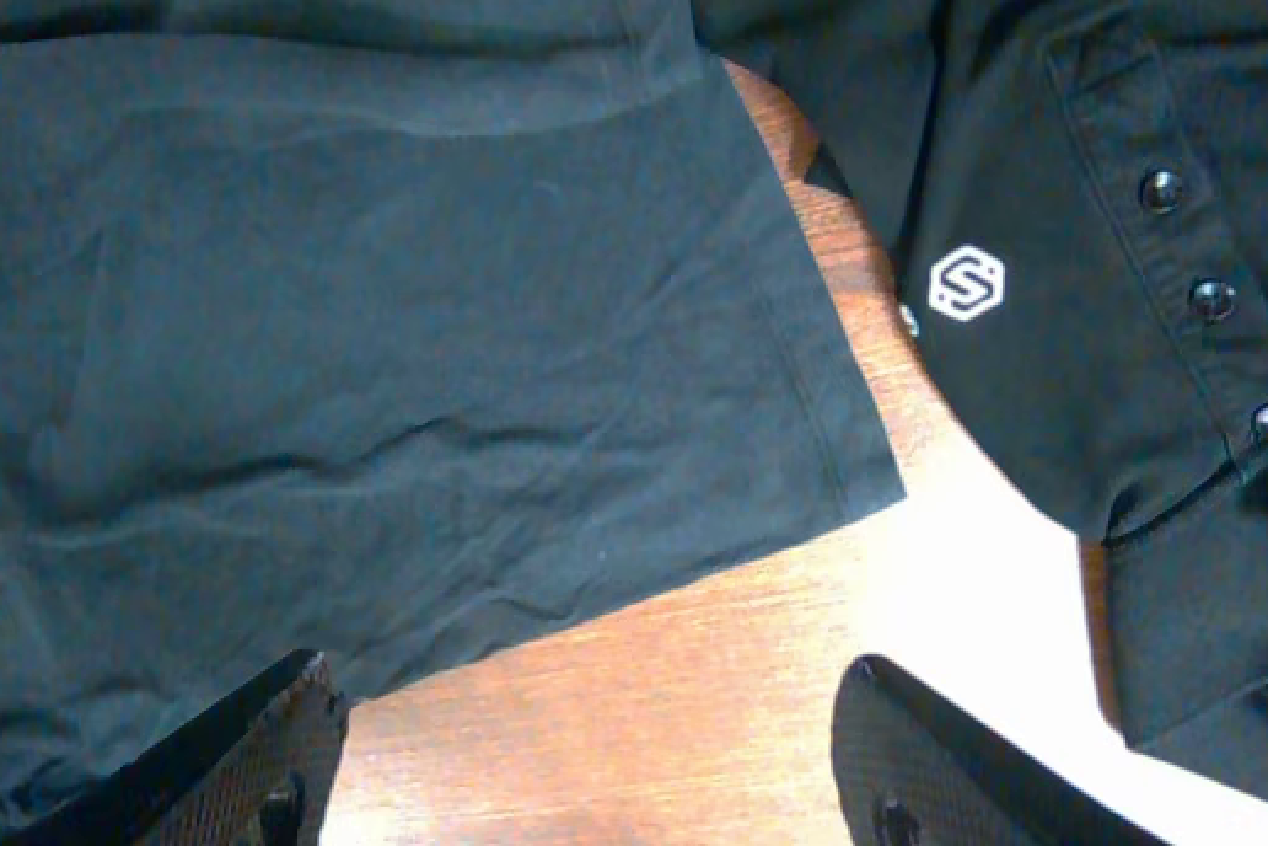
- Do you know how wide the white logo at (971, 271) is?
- 22 mm.
